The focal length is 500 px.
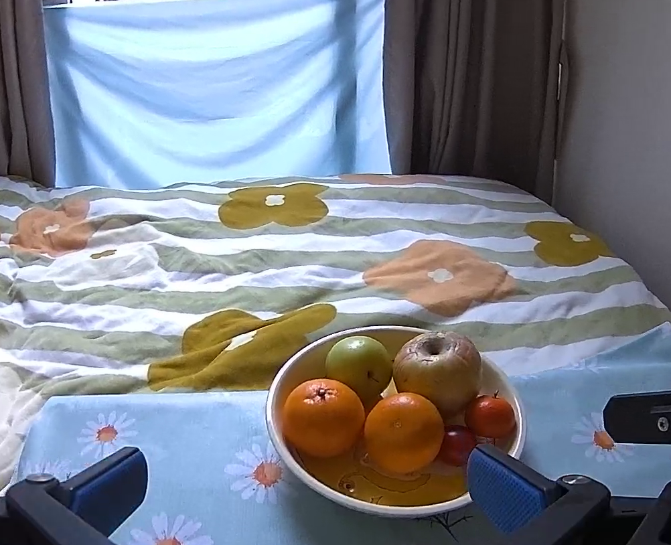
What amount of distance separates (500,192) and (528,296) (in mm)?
591

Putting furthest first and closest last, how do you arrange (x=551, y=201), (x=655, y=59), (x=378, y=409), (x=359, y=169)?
(x=359, y=169), (x=551, y=201), (x=655, y=59), (x=378, y=409)

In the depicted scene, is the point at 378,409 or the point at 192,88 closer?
the point at 378,409

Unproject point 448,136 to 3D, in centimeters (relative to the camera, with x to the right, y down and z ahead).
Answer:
(36.3, -44.4, 154.6)

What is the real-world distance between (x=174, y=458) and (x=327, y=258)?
695 mm

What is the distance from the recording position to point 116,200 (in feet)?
4.01

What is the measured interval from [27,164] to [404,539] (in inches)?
65.46

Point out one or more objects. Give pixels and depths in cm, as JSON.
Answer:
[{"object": "daisy cloth", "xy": [207, 443], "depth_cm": 37.6}]

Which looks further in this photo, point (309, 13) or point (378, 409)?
point (309, 13)

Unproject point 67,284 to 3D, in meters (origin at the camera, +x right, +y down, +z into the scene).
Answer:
(-0.560, 0.013, 0.943)

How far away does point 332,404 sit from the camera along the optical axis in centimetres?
34.6

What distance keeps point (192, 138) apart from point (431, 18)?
861mm

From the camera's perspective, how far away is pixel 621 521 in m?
0.08

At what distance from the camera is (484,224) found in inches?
46.77

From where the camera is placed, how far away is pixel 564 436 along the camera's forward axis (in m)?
0.38

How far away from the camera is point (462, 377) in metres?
0.36

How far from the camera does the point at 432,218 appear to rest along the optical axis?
1.19 meters

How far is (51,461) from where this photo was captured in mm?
346
